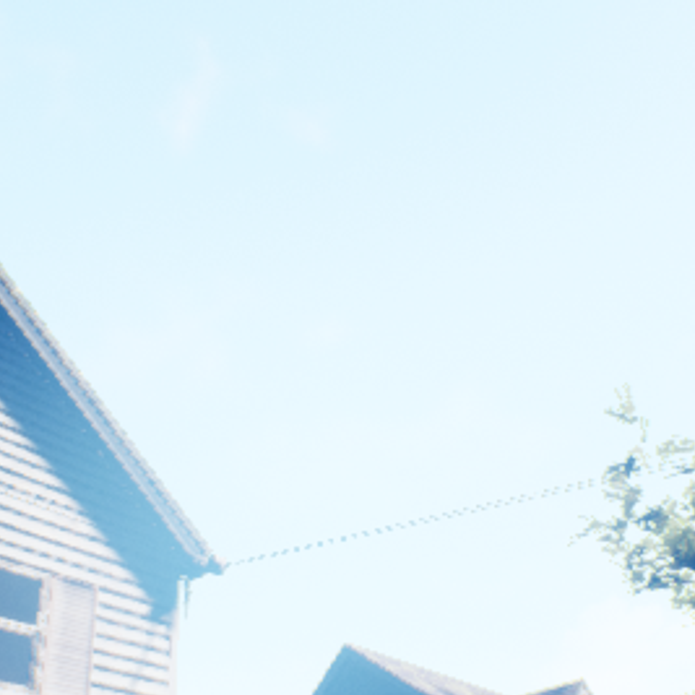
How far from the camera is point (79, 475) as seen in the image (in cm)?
1160

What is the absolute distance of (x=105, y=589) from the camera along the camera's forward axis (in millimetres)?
10905

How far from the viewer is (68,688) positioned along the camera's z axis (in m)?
9.67

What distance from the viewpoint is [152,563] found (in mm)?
11775

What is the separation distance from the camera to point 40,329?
11801 millimetres

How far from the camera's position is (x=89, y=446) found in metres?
12.0

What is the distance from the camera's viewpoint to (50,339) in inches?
466

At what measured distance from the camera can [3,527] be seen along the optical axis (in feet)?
33.5

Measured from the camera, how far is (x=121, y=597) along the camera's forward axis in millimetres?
11035
